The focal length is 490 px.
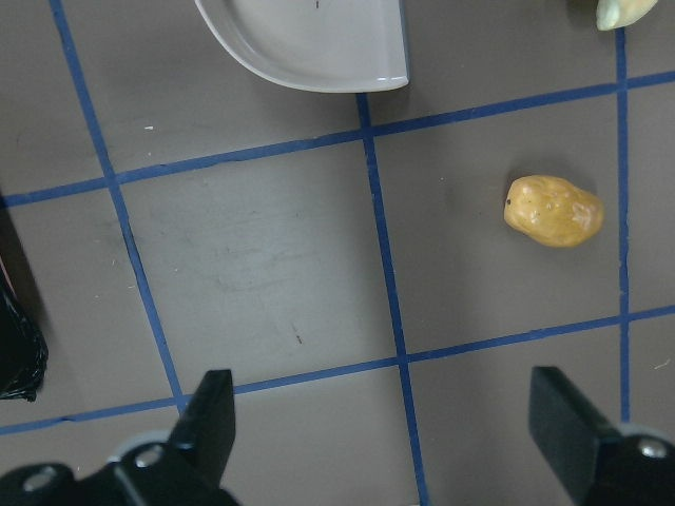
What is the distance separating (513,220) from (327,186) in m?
0.17

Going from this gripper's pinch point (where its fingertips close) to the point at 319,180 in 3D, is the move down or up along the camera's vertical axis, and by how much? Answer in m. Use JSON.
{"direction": "up", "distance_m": 0.105}

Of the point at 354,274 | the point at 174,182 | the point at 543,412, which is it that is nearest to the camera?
the point at 543,412

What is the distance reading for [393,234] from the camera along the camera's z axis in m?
0.48

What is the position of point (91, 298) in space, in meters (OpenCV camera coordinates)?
(-0.250, 0.046, 0.483)

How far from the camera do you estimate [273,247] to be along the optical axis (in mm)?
478

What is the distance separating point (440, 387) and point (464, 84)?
1.014 feet

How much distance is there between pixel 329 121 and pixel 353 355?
238 millimetres

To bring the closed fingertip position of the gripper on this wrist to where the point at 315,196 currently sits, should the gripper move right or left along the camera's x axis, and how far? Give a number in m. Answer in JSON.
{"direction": "left", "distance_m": 0.040}

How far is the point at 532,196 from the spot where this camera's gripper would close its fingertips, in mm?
324

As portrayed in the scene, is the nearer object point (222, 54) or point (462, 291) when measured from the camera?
point (222, 54)

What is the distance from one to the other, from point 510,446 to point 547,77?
0.40 metres

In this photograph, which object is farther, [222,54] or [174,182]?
[174,182]

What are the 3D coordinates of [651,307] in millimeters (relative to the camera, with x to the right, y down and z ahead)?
(321, 58, 517)

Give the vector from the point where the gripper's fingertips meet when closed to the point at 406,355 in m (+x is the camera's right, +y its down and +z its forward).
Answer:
(0.052, 0.071, 0.359)

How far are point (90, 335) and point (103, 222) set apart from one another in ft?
0.39

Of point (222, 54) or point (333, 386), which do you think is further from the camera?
point (333, 386)

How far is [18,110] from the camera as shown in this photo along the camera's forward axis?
1.415 ft

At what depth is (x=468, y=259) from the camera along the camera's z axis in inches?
19.37

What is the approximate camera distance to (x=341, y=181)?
46.3 centimetres

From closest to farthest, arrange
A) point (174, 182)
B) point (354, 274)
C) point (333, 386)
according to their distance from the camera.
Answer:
point (174, 182) < point (354, 274) < point (333, 386)

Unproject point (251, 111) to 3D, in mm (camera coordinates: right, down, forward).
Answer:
(-85, -126, 441)

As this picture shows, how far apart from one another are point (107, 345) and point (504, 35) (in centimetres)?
48.0

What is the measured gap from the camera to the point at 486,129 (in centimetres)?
45.6

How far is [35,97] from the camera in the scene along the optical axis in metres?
0.43

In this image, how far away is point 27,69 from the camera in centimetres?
42.2

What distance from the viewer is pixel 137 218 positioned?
18.25 inches
